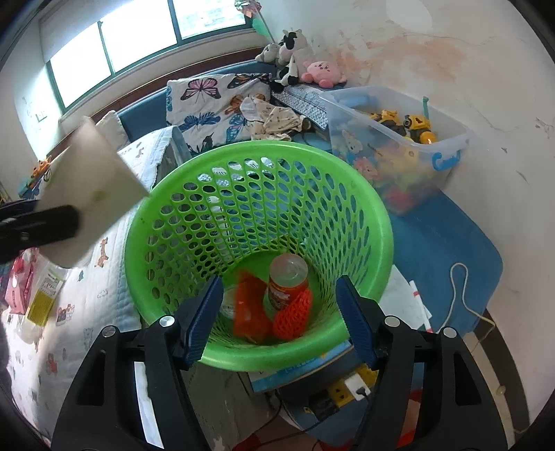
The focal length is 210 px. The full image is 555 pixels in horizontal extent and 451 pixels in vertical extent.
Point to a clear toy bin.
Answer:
(398,152)

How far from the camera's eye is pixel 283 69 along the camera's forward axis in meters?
0.98

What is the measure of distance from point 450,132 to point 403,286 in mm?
479

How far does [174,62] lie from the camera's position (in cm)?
124.4

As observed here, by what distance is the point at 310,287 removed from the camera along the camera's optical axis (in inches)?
14.40

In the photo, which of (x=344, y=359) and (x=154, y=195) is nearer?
(x=154, y=195)

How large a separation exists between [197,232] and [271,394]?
35.1cm

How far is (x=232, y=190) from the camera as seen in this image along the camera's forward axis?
0.31 meters

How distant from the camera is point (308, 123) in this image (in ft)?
2.92

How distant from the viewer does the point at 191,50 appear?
1.23 metres

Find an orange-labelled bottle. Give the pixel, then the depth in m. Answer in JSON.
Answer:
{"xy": [287, 284], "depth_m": 0.282}

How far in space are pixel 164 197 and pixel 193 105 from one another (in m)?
0.96

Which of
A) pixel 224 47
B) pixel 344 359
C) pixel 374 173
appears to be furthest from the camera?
pixel 224 47

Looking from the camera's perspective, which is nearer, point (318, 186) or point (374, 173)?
point (318, 186)

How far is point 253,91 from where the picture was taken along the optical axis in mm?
983

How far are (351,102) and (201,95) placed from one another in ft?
2.48

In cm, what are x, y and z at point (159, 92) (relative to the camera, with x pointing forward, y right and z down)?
(93.6, -70.8, -77.7)

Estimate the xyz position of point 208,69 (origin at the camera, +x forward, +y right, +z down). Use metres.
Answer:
(1.132, -0.489, -1.063)

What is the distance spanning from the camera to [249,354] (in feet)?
0.40
